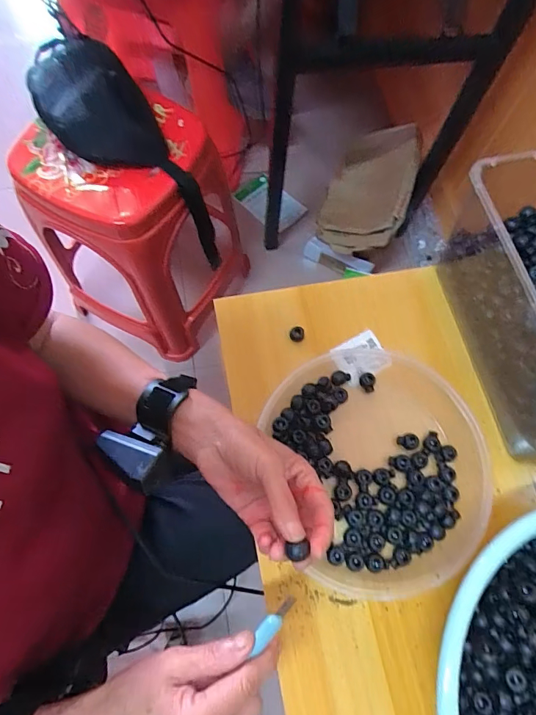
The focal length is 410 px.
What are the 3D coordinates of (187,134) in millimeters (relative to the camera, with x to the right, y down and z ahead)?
(-126, -348, 645)

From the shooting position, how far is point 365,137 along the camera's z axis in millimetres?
1010

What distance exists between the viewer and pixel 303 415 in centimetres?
42.7

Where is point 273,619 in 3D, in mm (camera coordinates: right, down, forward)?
(4, 183, 288)

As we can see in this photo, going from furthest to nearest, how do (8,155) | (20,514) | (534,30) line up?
1. (534,30)
2. (8,155)
3. (20,514)

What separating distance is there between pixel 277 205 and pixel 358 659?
105.1cm

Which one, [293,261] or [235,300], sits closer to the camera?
[235,300]

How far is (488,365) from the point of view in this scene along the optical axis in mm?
453

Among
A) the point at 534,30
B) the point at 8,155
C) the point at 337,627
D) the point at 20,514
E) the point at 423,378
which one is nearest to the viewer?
the point at 20,514

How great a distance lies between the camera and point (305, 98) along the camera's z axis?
104.9cm

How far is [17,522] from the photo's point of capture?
10.54 inches

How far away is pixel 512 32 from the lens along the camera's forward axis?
2.328 feet

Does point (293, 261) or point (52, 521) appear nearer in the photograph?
point (52, 521)

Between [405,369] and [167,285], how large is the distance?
0.480 metres

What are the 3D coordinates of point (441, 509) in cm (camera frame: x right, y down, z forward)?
(17.4, 15.2, 41.4)

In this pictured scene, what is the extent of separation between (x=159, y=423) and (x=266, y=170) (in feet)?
3.108

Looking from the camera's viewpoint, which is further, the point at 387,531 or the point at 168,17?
the point at 168,17

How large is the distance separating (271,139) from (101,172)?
0.570m

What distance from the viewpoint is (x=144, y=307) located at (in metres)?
0.755

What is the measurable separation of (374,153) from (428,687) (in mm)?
1021

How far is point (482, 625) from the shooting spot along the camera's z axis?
14.25 inches

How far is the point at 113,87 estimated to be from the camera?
567 mm

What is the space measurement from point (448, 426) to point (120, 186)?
0.544 meters
